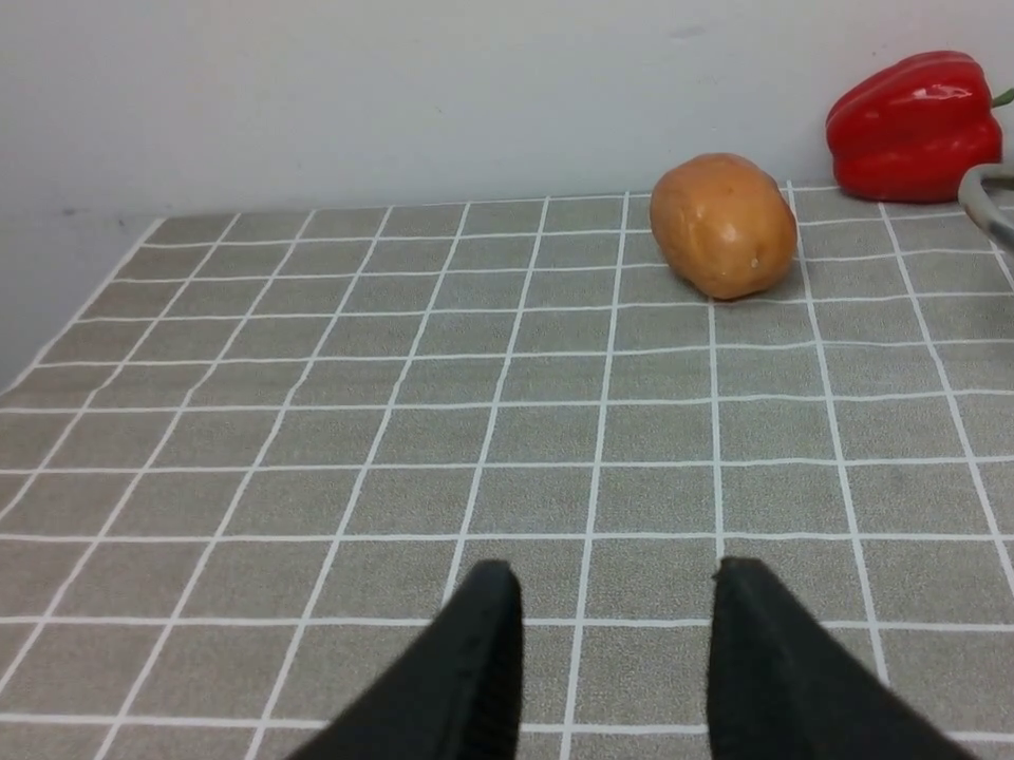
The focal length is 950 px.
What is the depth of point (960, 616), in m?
0.293
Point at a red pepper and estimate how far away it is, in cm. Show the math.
Position in the image: (913, 128)
Opposite edges: (826, 127), (1000, 127)
Span in pixels = 1000 - 826 = 174 px
Actual span ≈ 8.7 cm
Depth = focal length · actual span / span in pixels = 950 · 8.7 / 174 = 47.5 cm
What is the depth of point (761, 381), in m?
0.399
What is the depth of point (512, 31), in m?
0.516
